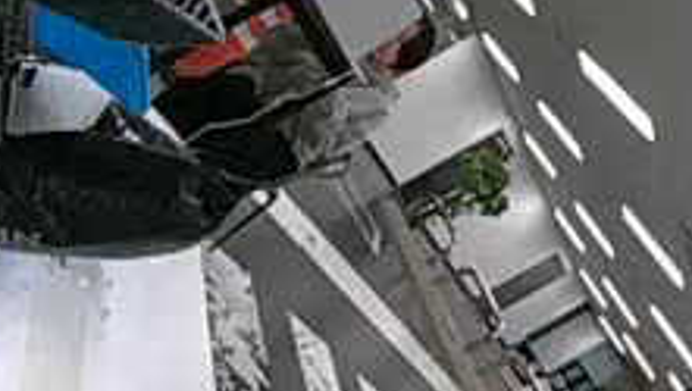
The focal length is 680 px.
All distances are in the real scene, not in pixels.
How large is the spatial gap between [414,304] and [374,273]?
1.153m

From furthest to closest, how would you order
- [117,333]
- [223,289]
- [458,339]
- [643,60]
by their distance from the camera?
1. [458,339]
2. [643,60]
3. [223,289]
4. [117,333]

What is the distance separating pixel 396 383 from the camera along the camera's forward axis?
4.636 m

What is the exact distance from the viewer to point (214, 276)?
292.8 cm

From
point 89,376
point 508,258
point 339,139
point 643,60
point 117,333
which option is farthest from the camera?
point 508,258

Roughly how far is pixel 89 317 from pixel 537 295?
8.561m

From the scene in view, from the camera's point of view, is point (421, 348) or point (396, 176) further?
point (396, 176)

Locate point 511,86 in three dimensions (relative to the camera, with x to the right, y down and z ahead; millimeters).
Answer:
(2029, -1339, 8159)

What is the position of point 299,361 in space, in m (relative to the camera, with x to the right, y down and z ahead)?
(-0.207, 0.778, 3.229)

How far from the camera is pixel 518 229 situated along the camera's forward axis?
8539 millimetres

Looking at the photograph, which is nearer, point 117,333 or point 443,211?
point 117,333

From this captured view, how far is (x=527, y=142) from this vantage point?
28.026ft

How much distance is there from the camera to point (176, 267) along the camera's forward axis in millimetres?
751

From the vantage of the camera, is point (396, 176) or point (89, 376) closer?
point (89, 376)

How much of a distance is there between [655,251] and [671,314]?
1.021 metres

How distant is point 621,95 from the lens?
5.426m

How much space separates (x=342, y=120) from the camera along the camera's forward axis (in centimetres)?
256.3

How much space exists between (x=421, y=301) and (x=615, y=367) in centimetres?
290.6

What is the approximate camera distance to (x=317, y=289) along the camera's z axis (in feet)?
13.869

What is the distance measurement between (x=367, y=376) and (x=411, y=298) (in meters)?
3.275

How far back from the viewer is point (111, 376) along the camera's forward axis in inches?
21.21

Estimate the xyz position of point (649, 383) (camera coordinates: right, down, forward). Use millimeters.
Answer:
(3901, 2427, 8119)

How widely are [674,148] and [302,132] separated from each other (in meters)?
3.605
